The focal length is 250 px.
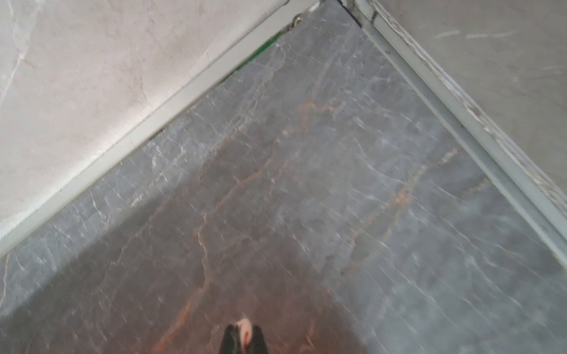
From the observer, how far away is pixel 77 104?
202 mm

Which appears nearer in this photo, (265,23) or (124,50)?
(124,50)

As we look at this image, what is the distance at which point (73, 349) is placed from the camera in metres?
0.208

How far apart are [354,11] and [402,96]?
4.99 inches

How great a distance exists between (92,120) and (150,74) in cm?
7.1

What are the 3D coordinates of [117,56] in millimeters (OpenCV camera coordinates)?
(-137, -93, 195)

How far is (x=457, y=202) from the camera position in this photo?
0.200m

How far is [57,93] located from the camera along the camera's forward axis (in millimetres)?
184

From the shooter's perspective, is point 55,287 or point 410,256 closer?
point 410,256

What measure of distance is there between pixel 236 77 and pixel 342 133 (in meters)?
0.110

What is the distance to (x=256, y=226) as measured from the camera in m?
0.212

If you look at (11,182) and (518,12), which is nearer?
(518,12)

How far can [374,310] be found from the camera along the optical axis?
19.1 cm

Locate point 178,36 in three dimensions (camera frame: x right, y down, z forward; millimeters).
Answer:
(-94, -116, 219)

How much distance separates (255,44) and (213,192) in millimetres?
143

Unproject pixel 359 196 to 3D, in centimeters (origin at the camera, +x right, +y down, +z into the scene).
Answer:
(5.7, 1.5, 20.8)

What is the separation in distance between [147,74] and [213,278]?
18.6 centimetres

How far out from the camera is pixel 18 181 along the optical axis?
0.716 ft

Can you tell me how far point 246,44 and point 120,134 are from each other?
160 millimetres

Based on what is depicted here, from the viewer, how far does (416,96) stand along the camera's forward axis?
218 millimetres

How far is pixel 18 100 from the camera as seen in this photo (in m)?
0.168
